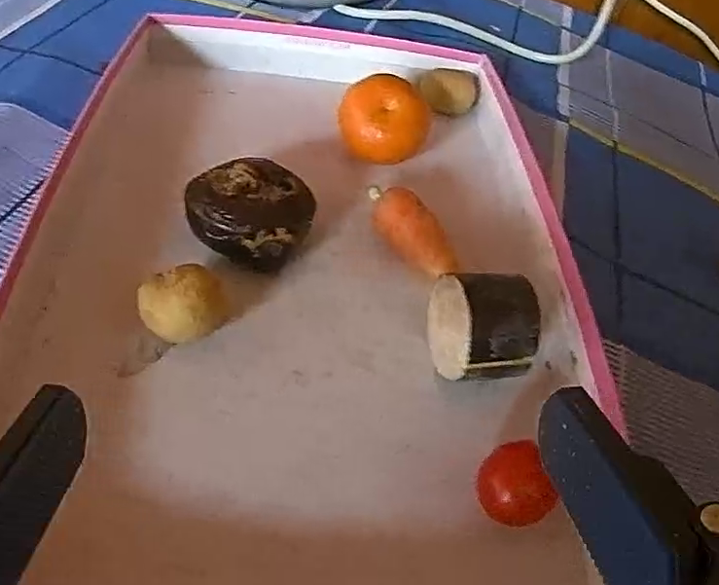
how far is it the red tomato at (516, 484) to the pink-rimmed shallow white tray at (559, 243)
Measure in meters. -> Approx. 0.098 m
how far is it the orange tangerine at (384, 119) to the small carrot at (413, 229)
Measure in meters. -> Approx. 0.056 m
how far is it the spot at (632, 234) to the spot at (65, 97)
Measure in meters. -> Approx. 0.301 m
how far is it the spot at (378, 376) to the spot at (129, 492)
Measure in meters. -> Approx. 0.088 m
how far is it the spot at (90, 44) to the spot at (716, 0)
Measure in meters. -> Approx. 0.525 m
